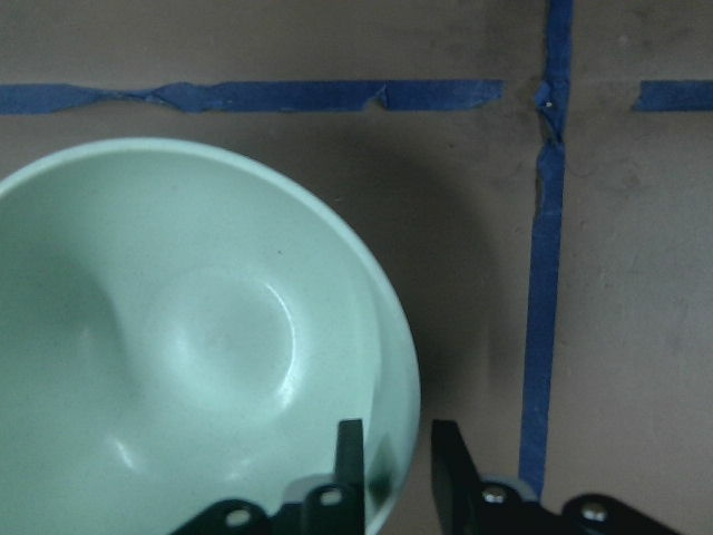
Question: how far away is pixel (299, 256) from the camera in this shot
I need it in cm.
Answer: around 16.3 centimetres

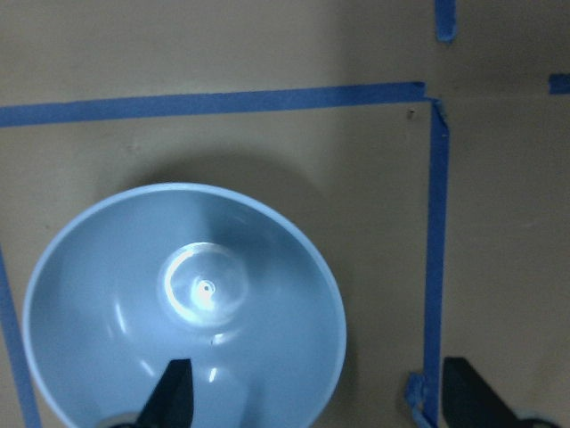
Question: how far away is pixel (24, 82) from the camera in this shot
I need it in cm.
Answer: around 19.8 centimetres

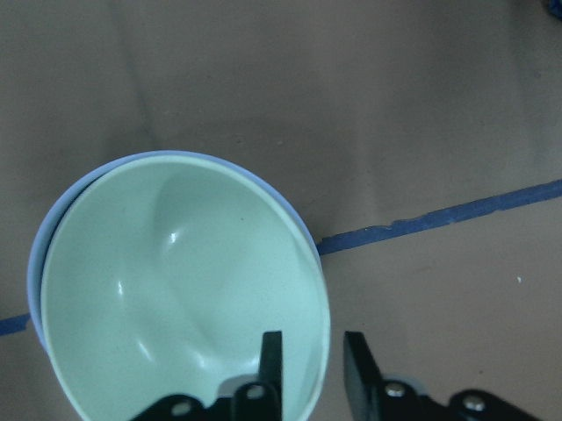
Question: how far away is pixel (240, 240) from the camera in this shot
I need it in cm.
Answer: around 22.0 centimetres

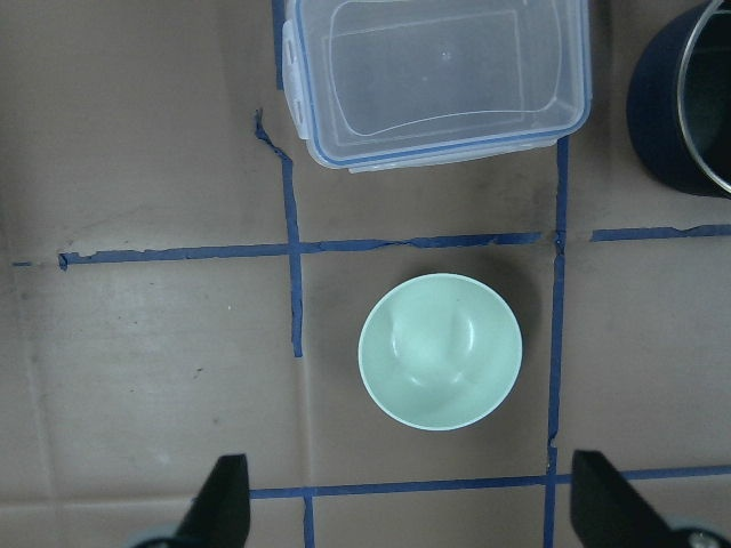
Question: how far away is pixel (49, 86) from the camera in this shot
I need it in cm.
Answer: around 42.9 centimetres

